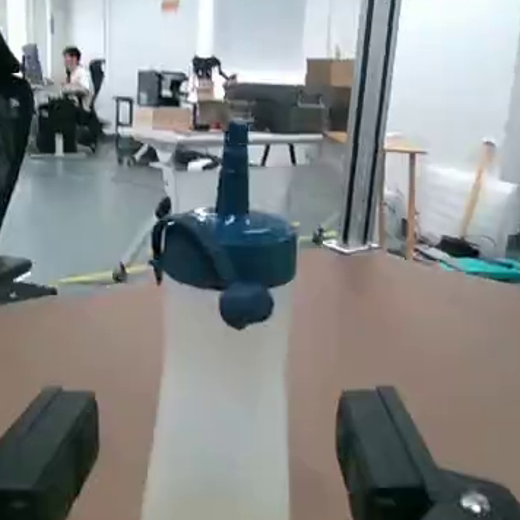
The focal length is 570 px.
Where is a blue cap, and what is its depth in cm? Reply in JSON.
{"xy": [228, 246], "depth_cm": 20.4}
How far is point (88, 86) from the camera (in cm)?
600.7
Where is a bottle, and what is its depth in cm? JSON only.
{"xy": [215, 498], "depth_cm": 23.3}
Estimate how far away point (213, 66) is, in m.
4.851
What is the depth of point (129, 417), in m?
0.362
